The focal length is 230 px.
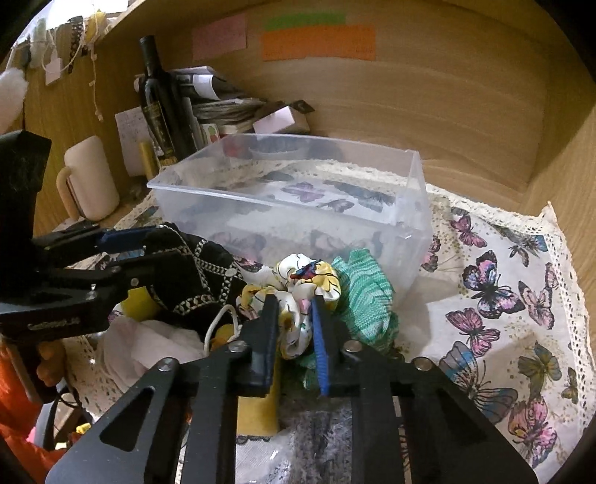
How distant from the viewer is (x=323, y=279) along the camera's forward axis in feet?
0.420

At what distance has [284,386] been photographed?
0.122 m

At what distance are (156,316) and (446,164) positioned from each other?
444mm

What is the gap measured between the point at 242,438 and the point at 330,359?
0.290 ft

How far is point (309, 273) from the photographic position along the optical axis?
13.4 centimetres

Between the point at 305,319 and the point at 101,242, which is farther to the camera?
the point at 101,242

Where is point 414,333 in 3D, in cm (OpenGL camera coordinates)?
(9.1, -6.4, -14.6)

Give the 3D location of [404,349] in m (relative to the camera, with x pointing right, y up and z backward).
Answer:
(0.079, -0.073, -0.138)

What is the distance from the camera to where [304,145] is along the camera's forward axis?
0.278m

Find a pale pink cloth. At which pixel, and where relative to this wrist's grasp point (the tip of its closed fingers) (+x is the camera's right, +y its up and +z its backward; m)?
[149, 343], offset (-0.079, -0.016, 0.030)

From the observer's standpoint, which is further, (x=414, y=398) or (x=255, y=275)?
(x=255, y=275)

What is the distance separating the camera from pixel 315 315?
0.101 metres

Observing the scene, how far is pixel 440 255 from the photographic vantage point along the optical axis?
20.1 cm

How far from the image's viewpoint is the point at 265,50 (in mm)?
308

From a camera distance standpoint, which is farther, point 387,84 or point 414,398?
point 387,84

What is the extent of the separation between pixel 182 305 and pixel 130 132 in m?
0.429

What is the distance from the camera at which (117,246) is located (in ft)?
0.485

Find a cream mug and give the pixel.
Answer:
[91,179]

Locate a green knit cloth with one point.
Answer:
(365, 294)

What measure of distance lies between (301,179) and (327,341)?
27.9 centimetres
